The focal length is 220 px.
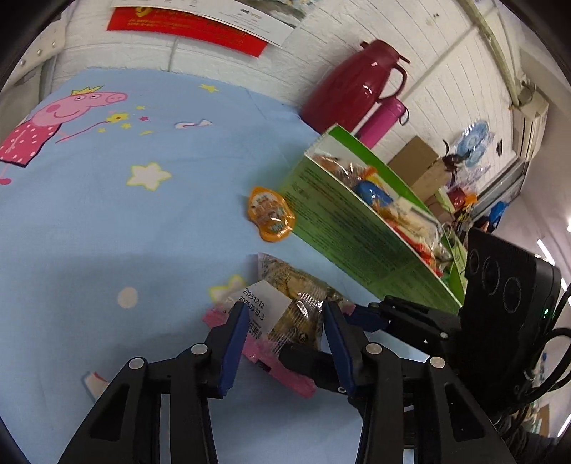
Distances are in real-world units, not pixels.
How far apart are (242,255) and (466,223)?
176.8 cm

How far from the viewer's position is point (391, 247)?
0.18 m

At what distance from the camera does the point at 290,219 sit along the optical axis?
0.18m

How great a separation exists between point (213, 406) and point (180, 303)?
0.207ft

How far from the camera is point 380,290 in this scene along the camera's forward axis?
214 mm

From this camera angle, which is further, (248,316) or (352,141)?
(352,141)

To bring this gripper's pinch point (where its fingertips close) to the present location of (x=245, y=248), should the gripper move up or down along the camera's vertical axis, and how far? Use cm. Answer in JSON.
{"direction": "up", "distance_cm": 3.6}

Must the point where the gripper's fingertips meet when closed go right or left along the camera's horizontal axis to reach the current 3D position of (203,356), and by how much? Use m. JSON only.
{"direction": "left", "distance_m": 0.030}

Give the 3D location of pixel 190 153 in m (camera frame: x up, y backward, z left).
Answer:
(0.098, -0.193, 0.097)

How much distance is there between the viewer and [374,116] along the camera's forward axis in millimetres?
461

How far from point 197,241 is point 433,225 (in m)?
0.26

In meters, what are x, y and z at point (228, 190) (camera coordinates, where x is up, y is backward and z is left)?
(0.055, -0.192, 0.053)

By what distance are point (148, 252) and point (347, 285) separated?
0.17 metres

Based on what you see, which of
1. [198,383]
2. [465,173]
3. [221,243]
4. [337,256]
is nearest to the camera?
[198,383]

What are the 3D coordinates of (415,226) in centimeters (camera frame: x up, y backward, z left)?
(2.7, -22.4, -15.1)

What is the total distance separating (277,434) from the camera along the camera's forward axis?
0.325 feet

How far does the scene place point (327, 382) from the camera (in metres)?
0.09

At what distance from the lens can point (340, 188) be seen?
0.527ft

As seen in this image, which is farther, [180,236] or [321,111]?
[321,111]

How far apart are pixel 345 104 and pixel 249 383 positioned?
521mm

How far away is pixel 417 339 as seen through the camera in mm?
113

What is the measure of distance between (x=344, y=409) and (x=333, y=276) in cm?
12.0

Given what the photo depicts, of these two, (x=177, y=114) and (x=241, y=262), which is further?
(x=177, y=114)

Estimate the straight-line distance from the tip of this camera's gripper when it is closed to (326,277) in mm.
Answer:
75

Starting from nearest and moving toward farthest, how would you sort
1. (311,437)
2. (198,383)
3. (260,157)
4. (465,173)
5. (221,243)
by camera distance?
(198,383), (311,437), (221,243), (260,157), (465,173)

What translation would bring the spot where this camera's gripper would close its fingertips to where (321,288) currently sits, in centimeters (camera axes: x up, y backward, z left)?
(1.1, -0.3, -2.2)

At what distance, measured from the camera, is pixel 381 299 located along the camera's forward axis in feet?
0.73
